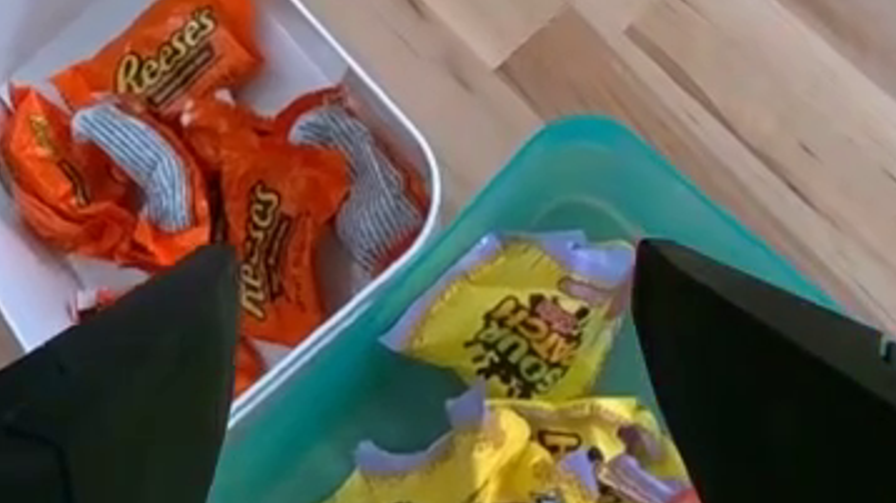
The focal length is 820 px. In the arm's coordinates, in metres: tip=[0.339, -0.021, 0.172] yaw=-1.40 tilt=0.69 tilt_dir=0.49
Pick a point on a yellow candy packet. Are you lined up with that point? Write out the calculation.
Yellow candy packet: pixel (514, 321)
Where the gripper would land if lowered straight down: (529, 332)
Error right in the image: about -0.004 m
Error up in the image: about 0.003 m
Image right, in the arm's axes = (cos(yaw), sin(yaw)) = (cos(-1.40), sin(-1.40)) = (0.170, -0.985)
Image up, in the arm's axes = (-sin(yaw), cos(yaw)) = (0.985, 0.170)
Move = error right * image right + error up * image up = -0.004 * (0.170, -0.985) + 0.003 * (0.985, 0.170) = (0.002, 0.004) m
Target = tip + move = (0.339, -0.021) + (0.002, 0.004) = (0.341, -0.017) m
Length of the move = sqrt(0.002^2 + 0.004^2) = 0.004 m
Lined up (within 0.02 m)? 0.004 < 0.02, so yes
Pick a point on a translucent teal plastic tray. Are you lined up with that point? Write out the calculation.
Translucent teal plastic tray: pixel (586, 181)
Where the gripper would land if lowered straight down: (529, 332)
Error right in the image: about 0.020 m
Error up in the image: about 0.048 m
Image right, in the arm's axes = (cos(yaw), sin(yaw)) = (cos(-1.40), sin(-1.40)) = (0.170, -0.985)
Image up, in the arm's axes = (-sin(yaw), cos(yaw)) = (0.985, 0.170)
Move = error right * image right + error up * image up = 0.020 * (0.170, -0.985) + 0.048 * (0.985, 0.170) = (0.051, -0.012) m
Target = tip + move = (0.339, -0.021) + (0.051, -0.012) = (0.390, -0.033) m
Length of the move = sqrt(0.051^2 + (-0.012)^2) = 0.052 m
Lined up (within 0.02 m)? 0.052 >= 0.02, so no
